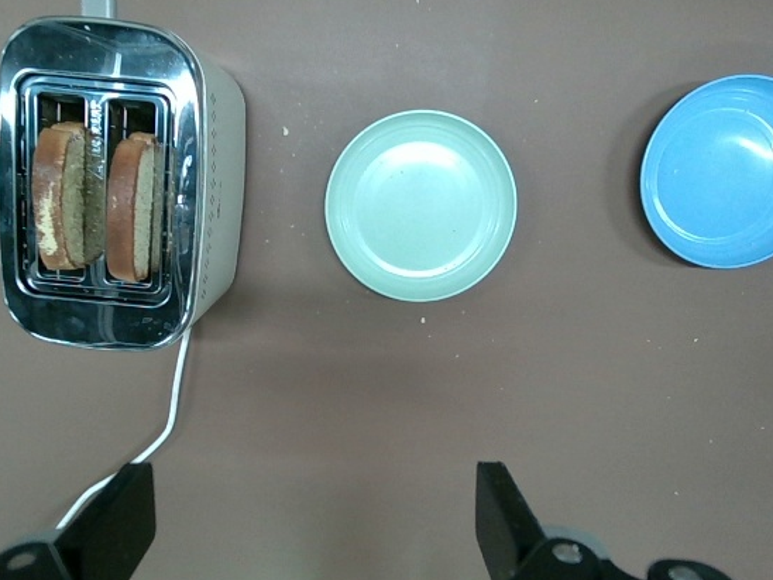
### 0.4 m: is the mint-green plate located at column 421, row 205 wider than that?
No.

### How do the slices and the empty blue plate located at column 725, row 171 compare, which is closer to the camera?
The slices.

### Of the silver toaster and the mint-green plate located at column 421, row 205, which one is farther from the camera?
The mint-green plate.

### What is the Euclidean distance between the silver toaster located at column 213, row 177 and the slices located at column 64, row 196 (m)?
0.113 m.

